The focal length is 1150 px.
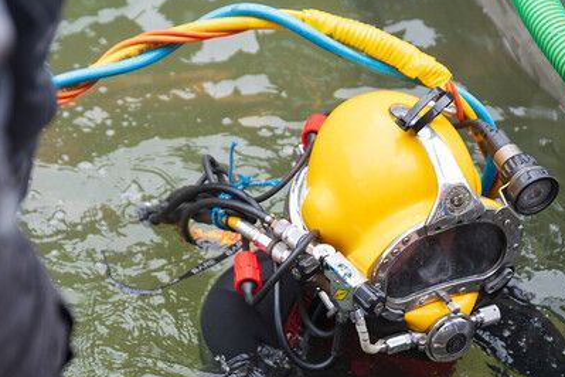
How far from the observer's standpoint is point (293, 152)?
3813 millimetres

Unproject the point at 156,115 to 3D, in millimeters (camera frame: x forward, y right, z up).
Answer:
(4005, -435, 251)

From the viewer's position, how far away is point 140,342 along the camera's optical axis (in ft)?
10.6

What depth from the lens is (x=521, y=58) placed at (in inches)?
168

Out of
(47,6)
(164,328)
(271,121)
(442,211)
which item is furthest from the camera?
(271,121)

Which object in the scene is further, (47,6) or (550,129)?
(550,129)

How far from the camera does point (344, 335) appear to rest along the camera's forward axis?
9.47 feet

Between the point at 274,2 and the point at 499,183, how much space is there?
1.86m

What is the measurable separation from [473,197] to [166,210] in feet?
2.69

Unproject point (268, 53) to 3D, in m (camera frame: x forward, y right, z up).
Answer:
(4.27, -0.05, 0.50)

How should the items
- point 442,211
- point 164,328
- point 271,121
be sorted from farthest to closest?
point 271,121 → point 164,328 → point 442,211

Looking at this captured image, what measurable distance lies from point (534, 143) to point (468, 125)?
3.72 feet

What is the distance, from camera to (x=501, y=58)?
433 centimetres

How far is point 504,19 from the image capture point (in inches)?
173

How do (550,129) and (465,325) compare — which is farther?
(550,129)

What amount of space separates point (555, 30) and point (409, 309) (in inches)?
45.2

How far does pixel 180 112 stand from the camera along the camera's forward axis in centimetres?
402

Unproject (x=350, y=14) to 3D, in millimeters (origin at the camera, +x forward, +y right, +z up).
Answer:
(4491, 264, 672)

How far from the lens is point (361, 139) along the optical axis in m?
2.66

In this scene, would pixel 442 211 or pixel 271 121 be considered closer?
pixel 442 211

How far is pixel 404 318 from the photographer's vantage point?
8.56 ft

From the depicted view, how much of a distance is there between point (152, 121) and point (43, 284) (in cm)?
285

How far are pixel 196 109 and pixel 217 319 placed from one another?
1.28 metres
